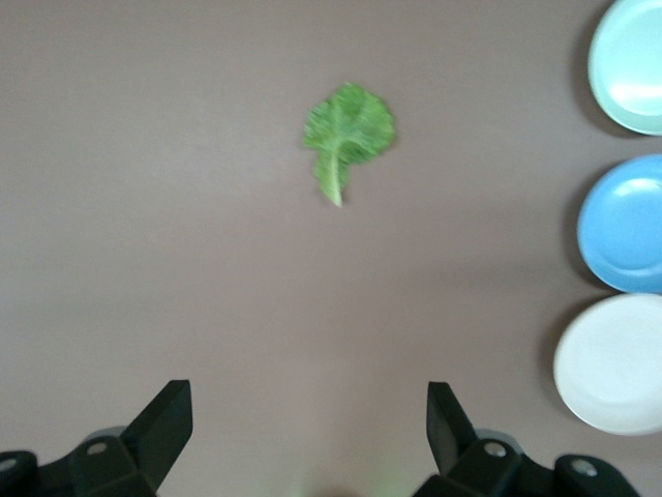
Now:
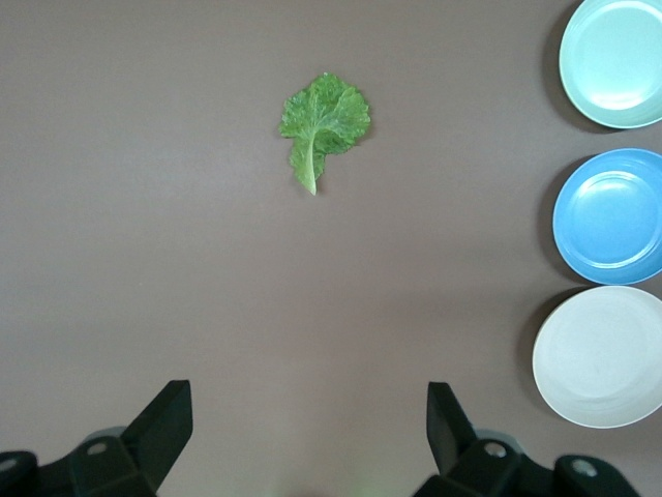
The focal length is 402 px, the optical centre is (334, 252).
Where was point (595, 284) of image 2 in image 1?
[620, 291]
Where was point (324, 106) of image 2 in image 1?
[347, 117]
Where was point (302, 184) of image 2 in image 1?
[326, 195]
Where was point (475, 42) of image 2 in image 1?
[501, 47]
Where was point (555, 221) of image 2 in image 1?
[581, 227]
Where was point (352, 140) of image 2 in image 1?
[375, 150]
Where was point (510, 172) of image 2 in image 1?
[535, 179]
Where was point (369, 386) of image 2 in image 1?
[392, 388]
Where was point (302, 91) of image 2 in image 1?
[325, 102]
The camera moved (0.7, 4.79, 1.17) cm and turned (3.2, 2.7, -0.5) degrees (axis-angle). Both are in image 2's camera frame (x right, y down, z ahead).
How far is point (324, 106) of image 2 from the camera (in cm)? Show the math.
In image 1: (347, 117)
Lens distortion: small
With the camera's turn undone = (347, 117) rotated by (-3.2, -2.7, 0.5) degrees = (329, 142)
Shift in y = 142 - 106 = 36 px
Pixels from centre = 142 - 252 = -110 px
Depth = (focal length * move down - pixels from centre * move ahead) / shift = (402 * 4.79 - (-110) * 1.17) / 36 = (1925.58 - (-128.7)) / 36 = 2054.28 / 36 = 57.1 cm
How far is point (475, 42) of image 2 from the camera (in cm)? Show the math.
In image 1: (501, 47)
Lens distortion: small
With the camera's turn undone = (501, 47) rotated by (-3.2, -2.7, 0.5) degrees = (477, 79)
Shift in y = 79 - 42 = 37 px
Pixels from centre = 79 - 252 = -173 px
Depth = (focal length * move down - pixels from centre * move ahead) / shift = (402 * 4.79 - (-173) * 1.17) / 37 = (1925.58 - (-202.41)) / 37 = 2127.99 / 37 = 57.5 cm
